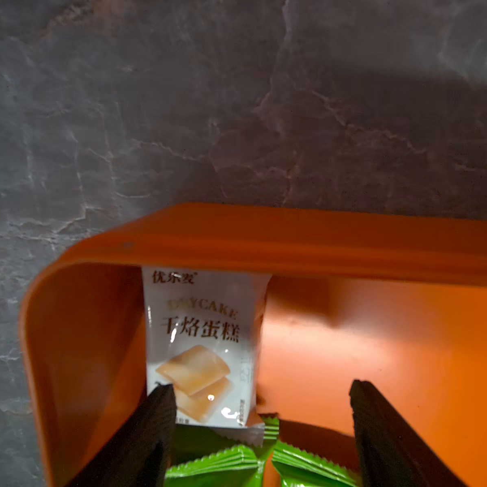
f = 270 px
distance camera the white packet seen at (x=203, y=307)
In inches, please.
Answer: 4.0 in
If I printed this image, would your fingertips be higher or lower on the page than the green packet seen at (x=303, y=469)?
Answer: higher
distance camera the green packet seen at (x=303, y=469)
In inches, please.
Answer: 4.8 in
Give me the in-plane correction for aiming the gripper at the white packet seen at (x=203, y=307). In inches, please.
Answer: left 0.9 in, up 0.9 in
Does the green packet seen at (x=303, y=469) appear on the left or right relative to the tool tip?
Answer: right
